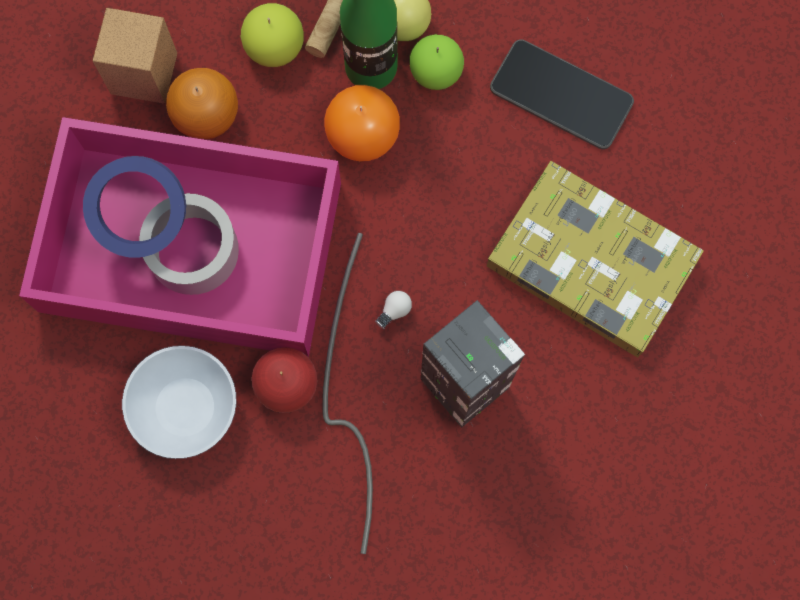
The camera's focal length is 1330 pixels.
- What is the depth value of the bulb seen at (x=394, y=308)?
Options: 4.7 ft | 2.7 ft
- 4.7 ft
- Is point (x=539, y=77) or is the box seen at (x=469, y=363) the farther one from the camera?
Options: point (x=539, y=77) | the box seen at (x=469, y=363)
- point (x=539, y=77)
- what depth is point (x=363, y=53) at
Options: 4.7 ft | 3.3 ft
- 4.7 ft
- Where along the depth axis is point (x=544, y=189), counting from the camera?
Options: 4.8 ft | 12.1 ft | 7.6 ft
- 4.8 ft
